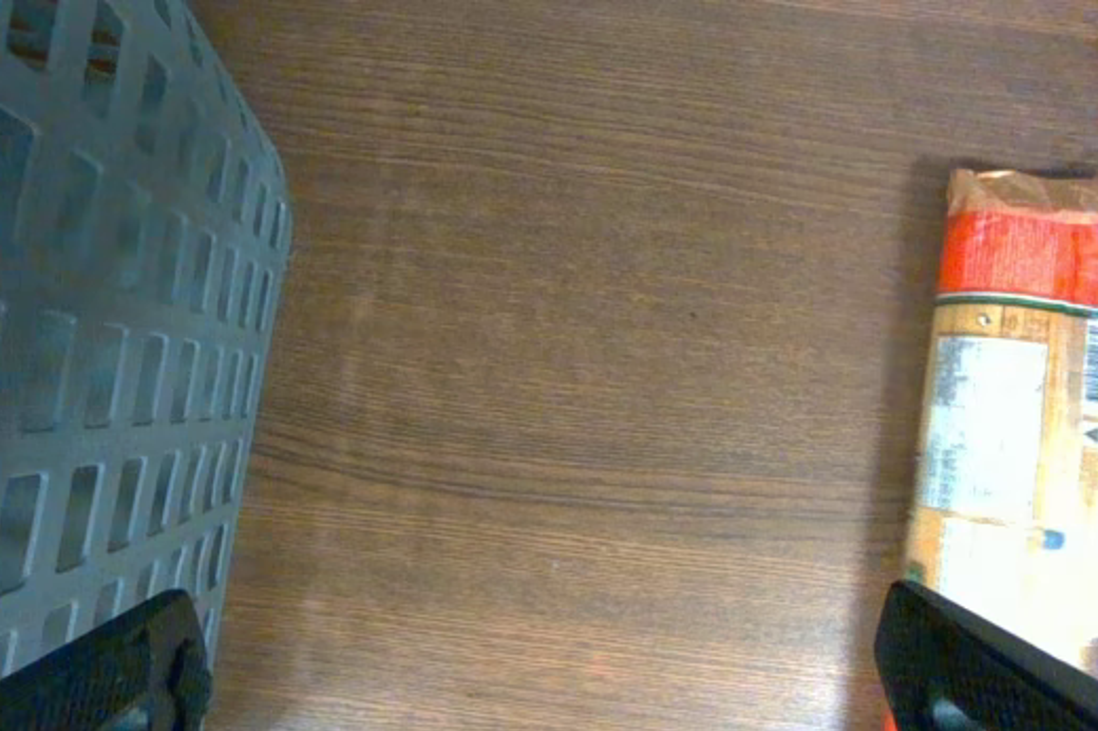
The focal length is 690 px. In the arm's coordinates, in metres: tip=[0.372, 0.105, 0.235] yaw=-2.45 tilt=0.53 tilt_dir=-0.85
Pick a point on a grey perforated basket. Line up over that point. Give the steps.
Grey perforated basket: at (39, 317)
Where the gripper would land: (550, 486)
Error right in the picture ≈ -0.126 m
Error up in the picture ≈ 0.054 m
Picture right, in the arm's axes = (cos(yaw), sin(yaw)) = (cos(-2.45), sin(-2.45)) = (-0.770, -0.638)
Picture up, in the arm's axes = (-sin(yaw), cos(yaw)) = (0.638, -0.770)
Move = error right × picture right + error up × picture up = -0.126 × (-0.770, -0.638) + 0.054 × (0.638, -0.770) = (0.131, 0.039) m
Goal = tip + move = (0.372, 0.105) + (0.131, 0.039) = (0.503, 0.144) m
Distance to move = √(0.131² + 0.039²) = 0.137 m
Lined up to begin with (within 0.02 m)? 0.137 ≥ 0.02, so no
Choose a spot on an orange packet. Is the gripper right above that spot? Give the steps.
Orange packet: at (1029, 402)
Where the gripper would land: (550, 486)
Error right in the picture ≈ 0.215 m
Error up in the picture ≈ 0.042 m
Picture right, in the arm's axes = (cos(yaw), sin(yaw)) = (cos(-2.45), sin(-2.45)) = (-0.770, -0.638)
Picture up, in the arm's axes = (-sin(yaw), cos(yaw)) = (0.638, -0.770)
Move = error right × picture right + error up × picture up = 0.215 × (-0.770, -0.638) + 0.042 × (0.638, -0.770) = (-0.139, -0.170) m
Goal = tip + move = (0.372, 0.105) + (-0.139, -0.170) = (0.233, -0.065) m
Distance to move = √((-0.139)² + (-0.170)²) = 0.220 m
Lined up (within 0.02 m)? 0.220 ≥ 0.02, so no
